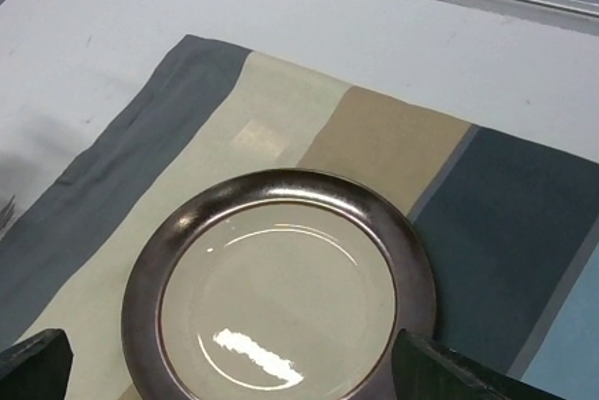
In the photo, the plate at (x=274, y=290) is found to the right of the gripper.
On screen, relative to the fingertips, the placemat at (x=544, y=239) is higher.
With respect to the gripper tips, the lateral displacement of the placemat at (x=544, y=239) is 22 cm to the right.
